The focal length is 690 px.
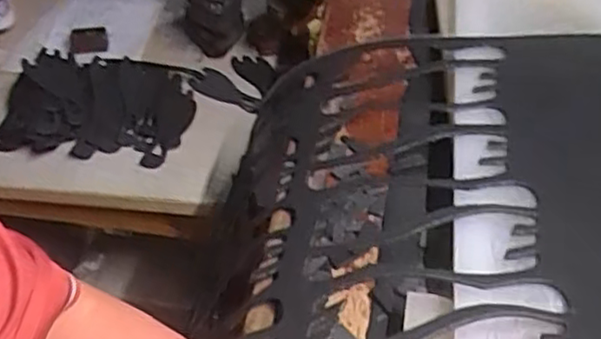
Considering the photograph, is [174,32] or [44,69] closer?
[44,69]

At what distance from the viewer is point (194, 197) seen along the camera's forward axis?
949mm

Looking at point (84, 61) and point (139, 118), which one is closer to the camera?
point (139, 118)

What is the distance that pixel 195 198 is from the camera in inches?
37.36

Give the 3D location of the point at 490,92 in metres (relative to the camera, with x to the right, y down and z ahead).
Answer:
(0.194, -0.079, 0.711)

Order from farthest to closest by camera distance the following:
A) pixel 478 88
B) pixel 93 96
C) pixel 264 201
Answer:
pixel 93 96 → pixel 264 201 → pixel 478 88

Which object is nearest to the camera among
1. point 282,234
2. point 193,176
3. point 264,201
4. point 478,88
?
point 282,234

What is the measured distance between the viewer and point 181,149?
3.414 feet

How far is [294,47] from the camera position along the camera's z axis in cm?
124.5

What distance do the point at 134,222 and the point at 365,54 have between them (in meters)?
0.439

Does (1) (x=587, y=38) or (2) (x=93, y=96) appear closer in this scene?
(1) (x=587, y=38)

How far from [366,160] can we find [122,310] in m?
0.335

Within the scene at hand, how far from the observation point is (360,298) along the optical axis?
0.573 m

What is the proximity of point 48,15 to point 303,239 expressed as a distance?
0.985 m

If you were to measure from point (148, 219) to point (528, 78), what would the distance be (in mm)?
568

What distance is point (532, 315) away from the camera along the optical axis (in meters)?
0.482

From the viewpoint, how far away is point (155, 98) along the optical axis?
115.2cm

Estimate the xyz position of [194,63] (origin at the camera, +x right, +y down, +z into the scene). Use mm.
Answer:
(-198, -197, 1278)

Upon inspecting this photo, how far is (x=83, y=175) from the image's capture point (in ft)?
3.357

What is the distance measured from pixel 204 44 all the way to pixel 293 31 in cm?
16.6

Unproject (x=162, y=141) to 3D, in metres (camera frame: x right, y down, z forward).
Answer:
(-0.211, -0.043, 1.054)

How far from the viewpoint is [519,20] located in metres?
1.000

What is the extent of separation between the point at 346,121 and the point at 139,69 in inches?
22.61
